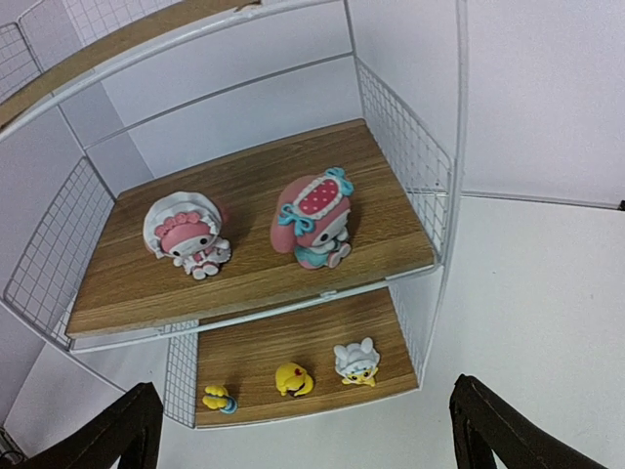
depth at the pink-white toys @ (187, 237) - 19.7 cm.
the point at (504, 450) camera range - 6.0 cm.
camera depth of the small yellow toys @ (291, 377) - 34.9 cm.
distance camera to the point at (175, 291) - 22.5 cm.
relative depth the point at (225, 46) wrt the point at (292, 387) - 17.3 cm.
spatial distance the pink-white toys @ (187, 237) to the small yellow toys @ (291, 377) - 22.5 cm.
the point at (389, 301) observed depth - 44.8 cm.
depth of the point at (412, 284) - 47.0 cm.
